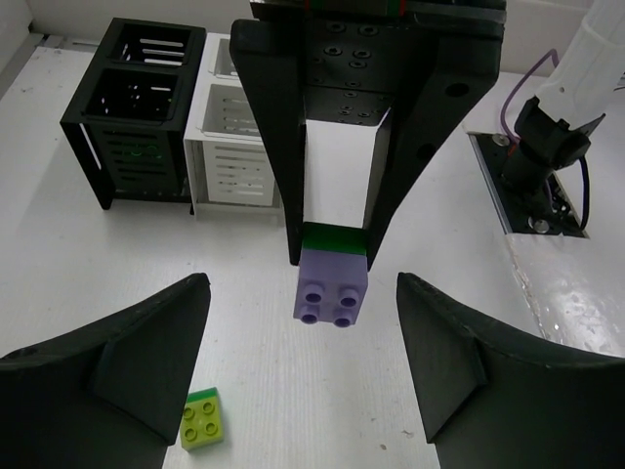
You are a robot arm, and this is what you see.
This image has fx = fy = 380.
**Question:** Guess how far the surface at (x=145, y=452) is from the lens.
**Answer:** 3.8 in

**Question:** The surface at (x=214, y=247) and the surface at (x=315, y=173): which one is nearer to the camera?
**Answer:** The surface at (x=214, y=247)

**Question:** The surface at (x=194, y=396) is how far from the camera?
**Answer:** 13.5 in

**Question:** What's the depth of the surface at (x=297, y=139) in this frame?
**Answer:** 5.9 in

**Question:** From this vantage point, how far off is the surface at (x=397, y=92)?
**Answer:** 6.2 in

